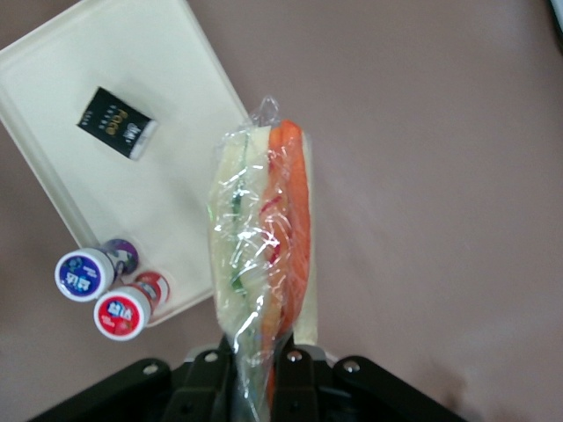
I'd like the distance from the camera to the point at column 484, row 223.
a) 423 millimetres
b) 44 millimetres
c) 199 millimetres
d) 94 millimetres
a
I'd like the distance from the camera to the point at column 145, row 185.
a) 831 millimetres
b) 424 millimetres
b
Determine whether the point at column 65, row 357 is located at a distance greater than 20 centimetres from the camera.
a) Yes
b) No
a
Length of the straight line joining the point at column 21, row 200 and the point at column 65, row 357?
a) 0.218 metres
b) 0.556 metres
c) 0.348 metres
a
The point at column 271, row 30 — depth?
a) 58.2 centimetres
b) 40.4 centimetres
b
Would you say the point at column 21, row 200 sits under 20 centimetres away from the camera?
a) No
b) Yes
a
